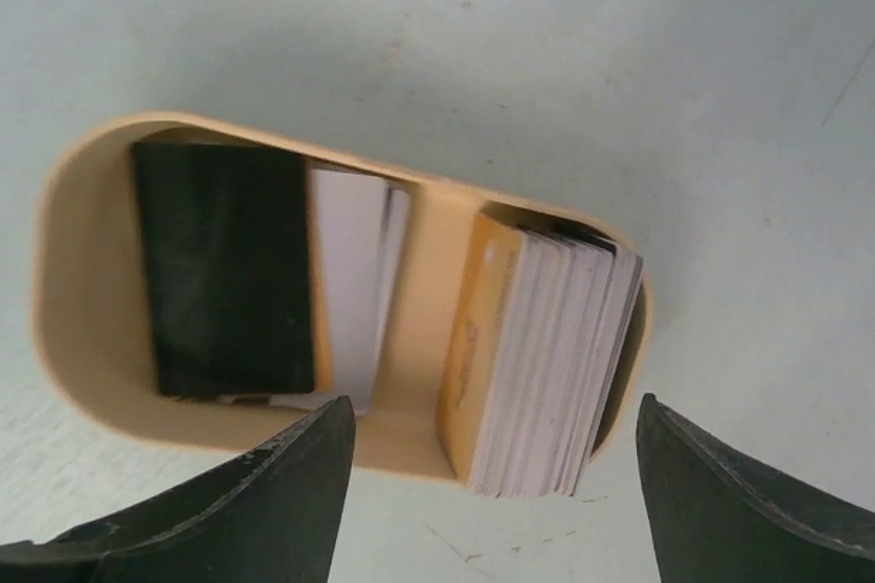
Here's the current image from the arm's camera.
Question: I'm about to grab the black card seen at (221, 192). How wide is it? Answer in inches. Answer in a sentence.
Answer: The physical width of the black card seen at (221, 192) comes out to 2 inches.

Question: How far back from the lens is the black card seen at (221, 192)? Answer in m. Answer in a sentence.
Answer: The range from the camera to the black card seen at (221, 192) is 0.19 metres.

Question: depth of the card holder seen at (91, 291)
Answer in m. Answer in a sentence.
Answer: In this image, the depth of the card holder seen at (91, 291) is roughly 0.20 metres.

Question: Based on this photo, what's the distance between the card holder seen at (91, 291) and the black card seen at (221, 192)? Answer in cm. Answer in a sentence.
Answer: distance from the card holder seen at (91, 291) to the black card seen at (221, 192) is roughly 5 centimetres

